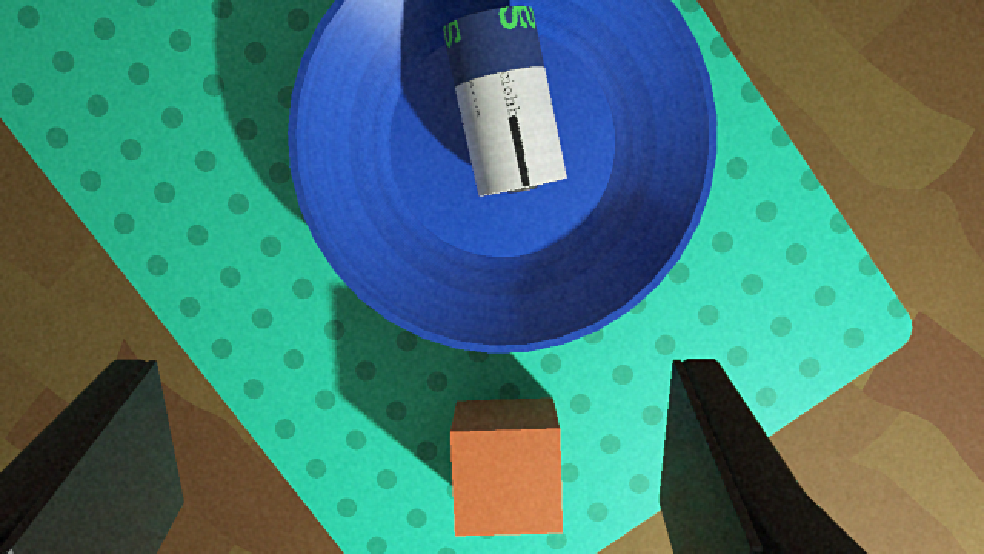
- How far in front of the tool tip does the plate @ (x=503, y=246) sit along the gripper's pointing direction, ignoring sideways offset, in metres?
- About 0.204 m.
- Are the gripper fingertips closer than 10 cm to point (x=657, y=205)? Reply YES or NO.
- NO.
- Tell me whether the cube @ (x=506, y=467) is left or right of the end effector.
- Right.
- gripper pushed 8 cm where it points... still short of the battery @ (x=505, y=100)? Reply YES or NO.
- YES.
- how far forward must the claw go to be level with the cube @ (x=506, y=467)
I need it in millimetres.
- About 149 mm.
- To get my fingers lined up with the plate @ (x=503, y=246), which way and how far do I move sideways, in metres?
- 0.014 m right.
